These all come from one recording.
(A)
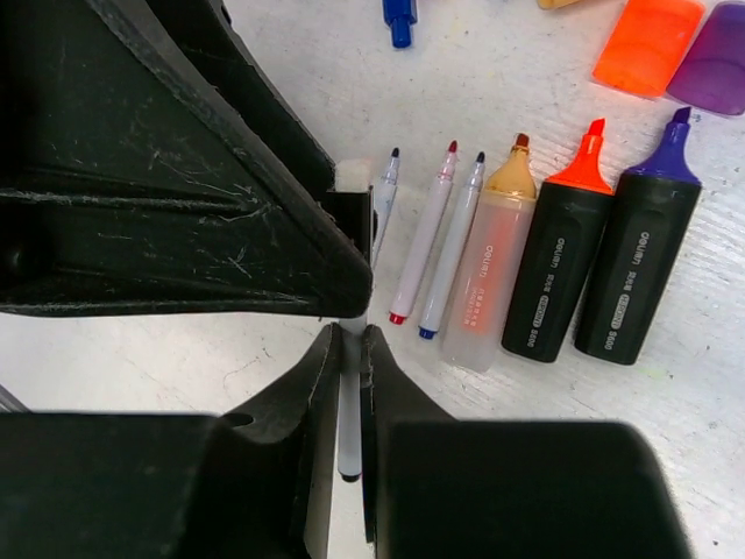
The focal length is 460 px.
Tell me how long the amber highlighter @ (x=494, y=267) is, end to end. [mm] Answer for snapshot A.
Judging from the image, the amber highlighter @ (x=494, y=267) is about 103 mm long.
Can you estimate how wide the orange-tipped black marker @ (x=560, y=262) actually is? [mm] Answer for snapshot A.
The span of the orange-tipped black marker @ (x=560, y=262) from edge to edge is 27 mm.
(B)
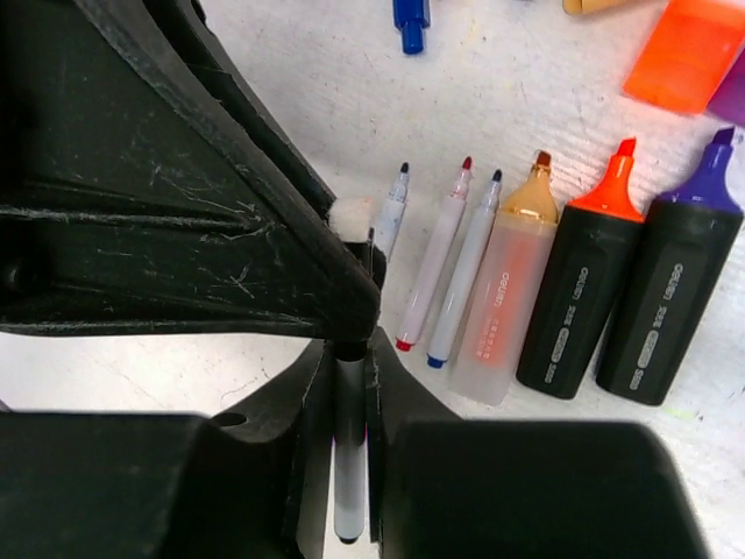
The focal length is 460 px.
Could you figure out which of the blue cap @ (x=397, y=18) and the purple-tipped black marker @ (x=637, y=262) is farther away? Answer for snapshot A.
Of the pair the blue cap @ (x=397, y=18) and the purple-tipped black marker @ (x=637, y=262), the one farther out is the blue cap.
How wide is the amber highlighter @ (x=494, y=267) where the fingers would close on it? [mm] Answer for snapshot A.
The width across the amber highlighter @ (x=494, y=267) works out to 23 mm.
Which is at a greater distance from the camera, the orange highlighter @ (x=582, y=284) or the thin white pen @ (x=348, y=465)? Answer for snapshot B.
Out of the orange highlighter @ (x=582, y=284) and the thin white pen @ (x=348, y=465), the one further from the camera is the orange highlighter.
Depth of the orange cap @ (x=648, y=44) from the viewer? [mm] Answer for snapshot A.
The camera sees the orange cap @ (x=648, y=44) at a depth of 164 mm.
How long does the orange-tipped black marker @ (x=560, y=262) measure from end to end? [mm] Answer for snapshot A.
The longest measurement of the orange-tipped black marker @ (x=560, y=262) is around 100 mm.
